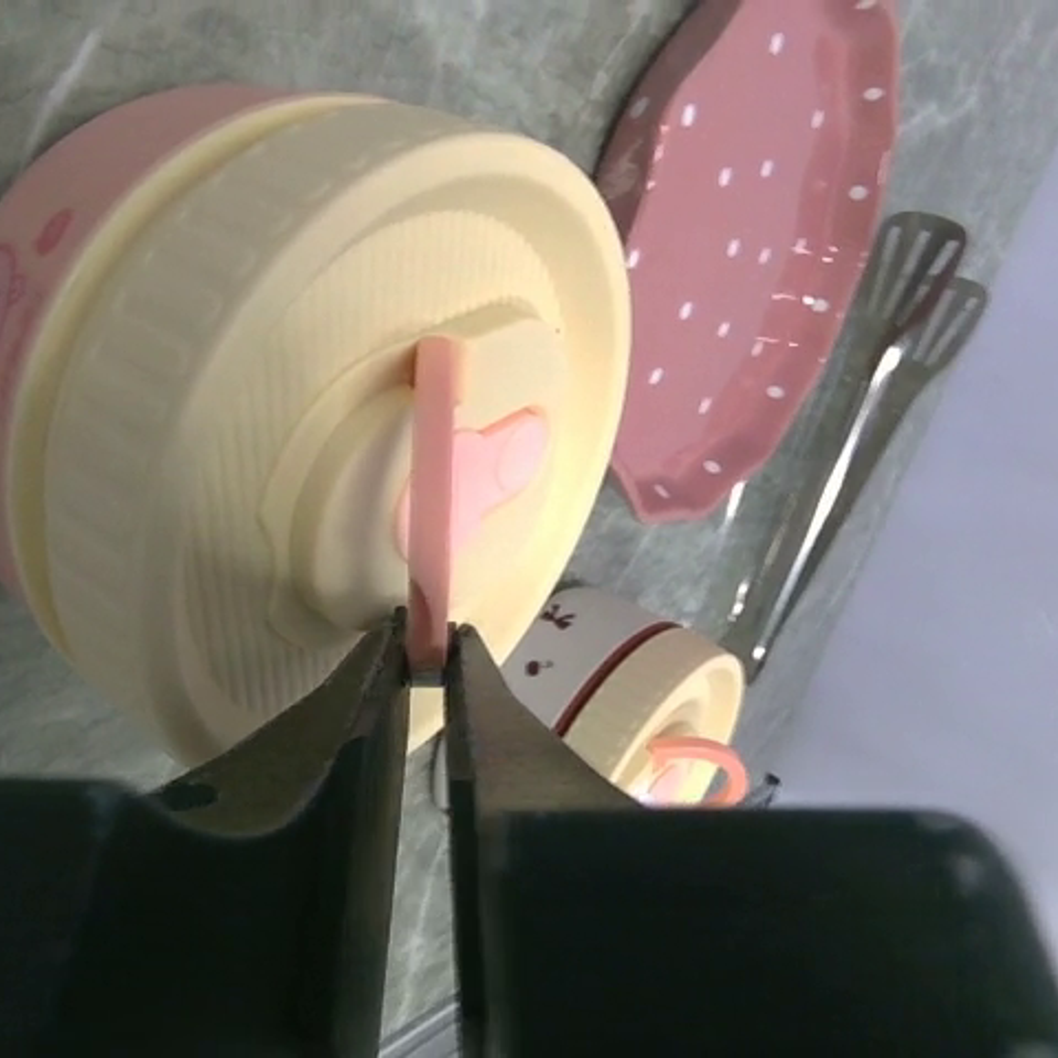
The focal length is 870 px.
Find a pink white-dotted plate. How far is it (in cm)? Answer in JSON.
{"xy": [743, 166], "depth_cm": 29.2}
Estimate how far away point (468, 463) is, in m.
0.145
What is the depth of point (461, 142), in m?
0.116
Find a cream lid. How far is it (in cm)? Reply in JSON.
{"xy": [230, 430], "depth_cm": 10.9}
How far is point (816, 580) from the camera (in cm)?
64.1
